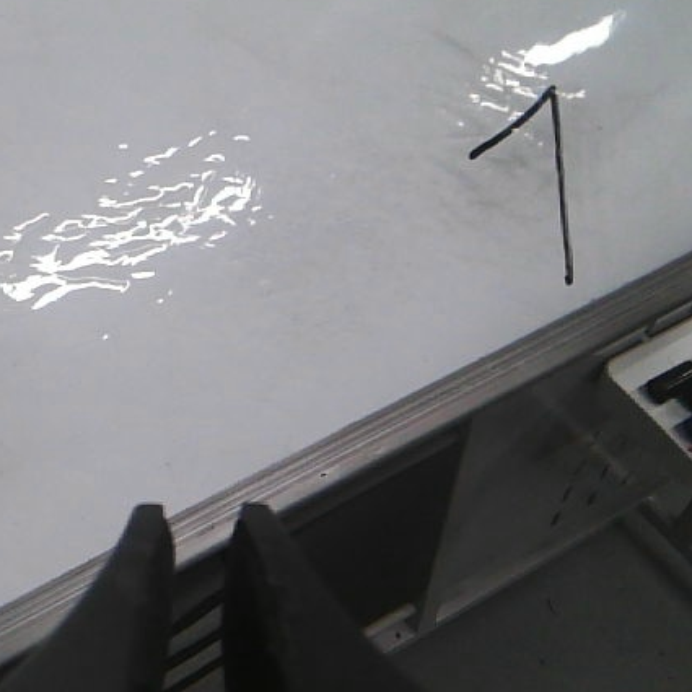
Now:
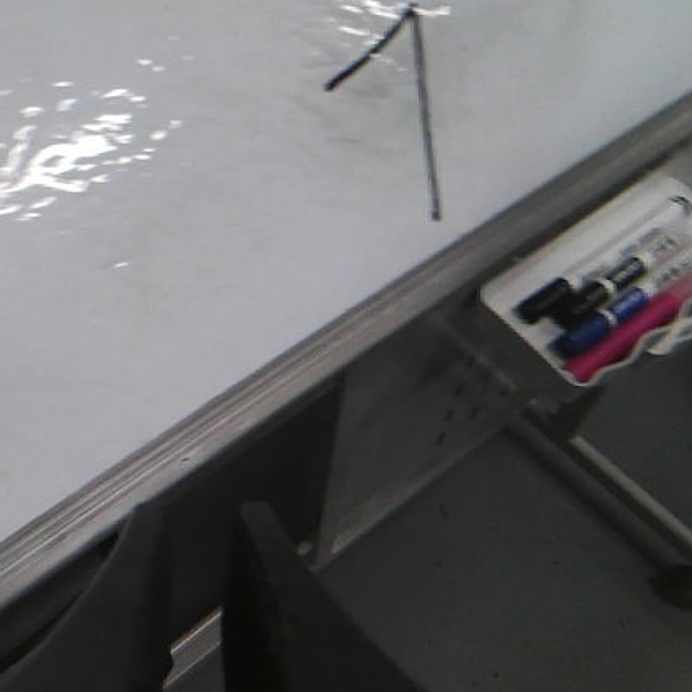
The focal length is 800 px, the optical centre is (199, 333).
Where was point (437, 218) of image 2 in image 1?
[570, 283]
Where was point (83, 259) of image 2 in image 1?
[246, 288]
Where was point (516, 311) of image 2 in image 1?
[644, 390]
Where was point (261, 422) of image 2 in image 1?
[390, 452]
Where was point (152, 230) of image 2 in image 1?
[306, 268]
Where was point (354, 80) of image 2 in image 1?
[495, 151]
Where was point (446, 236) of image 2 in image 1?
[579, 300]
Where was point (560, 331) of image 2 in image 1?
[689, 414]
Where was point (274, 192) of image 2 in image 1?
[416, 244]
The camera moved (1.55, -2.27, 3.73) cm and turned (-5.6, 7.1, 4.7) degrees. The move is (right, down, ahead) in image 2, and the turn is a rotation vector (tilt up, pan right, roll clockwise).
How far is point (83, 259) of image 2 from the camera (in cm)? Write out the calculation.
Same point in image 1: (246, 288)
Lens distortion: small
Without the rotation = (246, 288) rotated by (5.6, -7.1, -4.7) degrees = (140, 209)
Parallax in x = 140 - 83 = 57 px
Pixels from centre = 140 - 199 = -59 px
Depth = (focal length * move right - pixels from centre * move ahead) / parallax = (800 * 1.55 - (-59) * 3.73) / 57 = (1240 - (-220.07)) / 57 = 1460.07 / 57 = 25.6 cm
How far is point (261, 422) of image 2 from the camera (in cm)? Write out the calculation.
Same point in image 1: (390, 452)
Lens distortion: small
Without the rotation = (390, 452) rotated by (5.6, -7.1, -4.7) degrees = (292, 360)
Parallax in y = 360 - 422 = -62 px
Pixels from centre = 360 - 333 = 27 px
Depth = (focal length * move down - pixels from centre * move ahead) / parallax = (800 * (-2.27) - 27 * 3.73) / (-62) = (-1816 - 100.71) / (-62) = -1916.71 / (-62) = 30.9 cm
